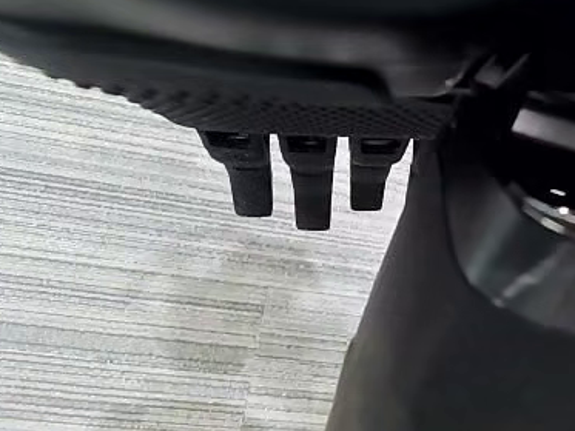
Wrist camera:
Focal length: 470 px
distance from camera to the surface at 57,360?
about 58.4 centimeters
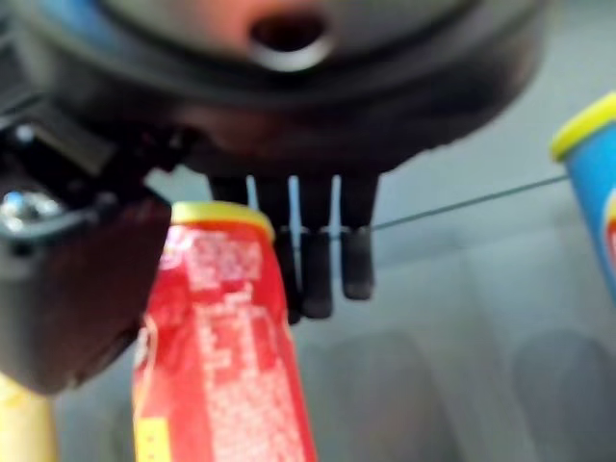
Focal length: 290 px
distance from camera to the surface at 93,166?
about 5.7 centimeters
